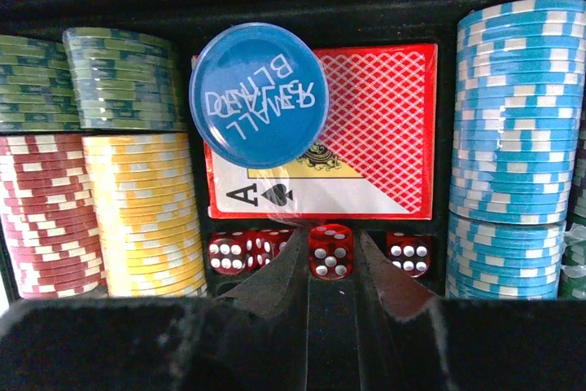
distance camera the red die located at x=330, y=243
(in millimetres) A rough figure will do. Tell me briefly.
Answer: Roughly 136 mm from the viewpoint.
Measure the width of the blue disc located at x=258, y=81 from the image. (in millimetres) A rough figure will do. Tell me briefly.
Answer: Maybe 49 mm.
